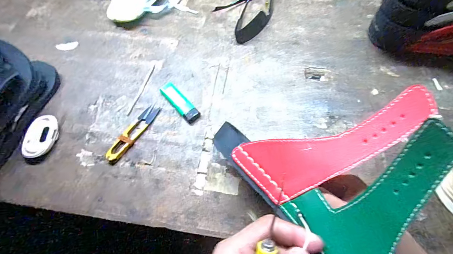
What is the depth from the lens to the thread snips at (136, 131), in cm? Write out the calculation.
Opposite edges: (158, 107), (107, 161)
Real size across the line of sight ≈ 11.1 cm
Size in pixels = √((158 - 107)² + (161 - 107)²) = 74 px
Focal length ≈ 230 px
Distance = focal length × real size / size in pixels = 230 × 11.1 / 74 = 34.5 cm
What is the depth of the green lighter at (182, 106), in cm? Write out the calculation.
Opposite edges: (163, 85), (196, 120)
Real size across the line of sight ≈ 7.6 cm
Size in pixels = √((196 - 163)² + (120 - 85)²) = 48 px
Distance = focal length × real size / size in pixels = 230 × 7.6 / 48 = 36.4 cm
